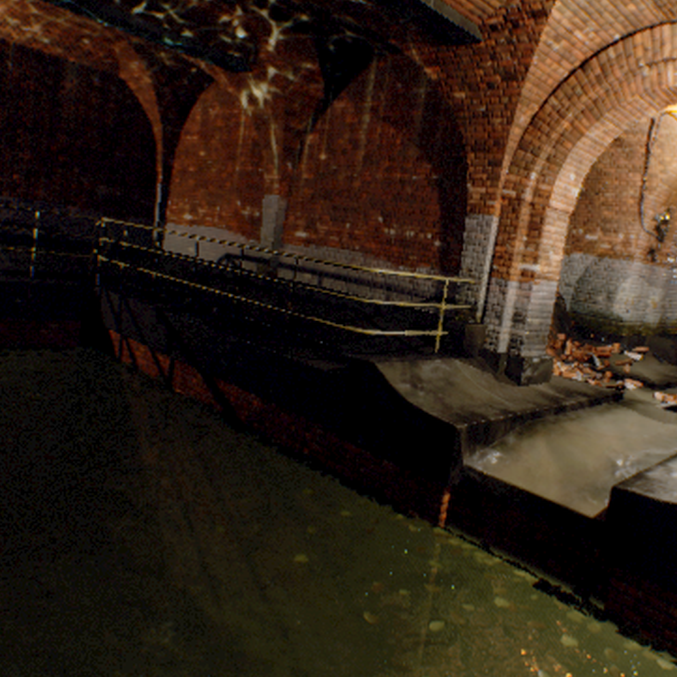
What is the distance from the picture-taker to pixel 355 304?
1034cm

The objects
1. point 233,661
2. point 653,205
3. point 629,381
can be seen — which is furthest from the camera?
point 653,205

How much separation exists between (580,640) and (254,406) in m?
5.13

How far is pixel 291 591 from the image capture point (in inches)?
321

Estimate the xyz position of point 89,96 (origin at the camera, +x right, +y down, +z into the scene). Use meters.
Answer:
(-5.28, -5.32, 13.92)

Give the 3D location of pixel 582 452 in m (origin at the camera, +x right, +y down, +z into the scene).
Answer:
(2.65, 1.23, 6.19)

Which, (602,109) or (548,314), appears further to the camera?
(548,314)

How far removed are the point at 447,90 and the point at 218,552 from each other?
7.47 m

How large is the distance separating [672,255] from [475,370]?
328 inches

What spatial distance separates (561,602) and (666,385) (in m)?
6.80

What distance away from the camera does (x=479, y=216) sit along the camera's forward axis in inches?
325

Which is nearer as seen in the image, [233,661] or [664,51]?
[664,51]

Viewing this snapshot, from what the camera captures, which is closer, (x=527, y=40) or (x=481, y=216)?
(x=527, y=40)

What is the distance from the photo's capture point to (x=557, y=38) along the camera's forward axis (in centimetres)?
665

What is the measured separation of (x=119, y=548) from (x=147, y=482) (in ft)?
4.40

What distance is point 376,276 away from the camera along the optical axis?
33.1 feet

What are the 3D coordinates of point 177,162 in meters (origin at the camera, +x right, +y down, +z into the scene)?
(-3.72, -4.27, 15.04)

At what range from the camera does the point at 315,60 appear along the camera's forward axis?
10.2 metres

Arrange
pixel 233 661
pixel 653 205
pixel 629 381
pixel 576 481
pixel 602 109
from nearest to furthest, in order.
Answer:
1. pixel 576 481
2. pixel 602 109
3. pixel 233 661
4. pixel 629 381
5. pixel 653 205

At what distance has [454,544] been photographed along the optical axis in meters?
5.94

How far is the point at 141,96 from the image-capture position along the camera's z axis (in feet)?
47.1

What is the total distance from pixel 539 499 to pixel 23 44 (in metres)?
13.2

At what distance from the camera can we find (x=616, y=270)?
470 inches
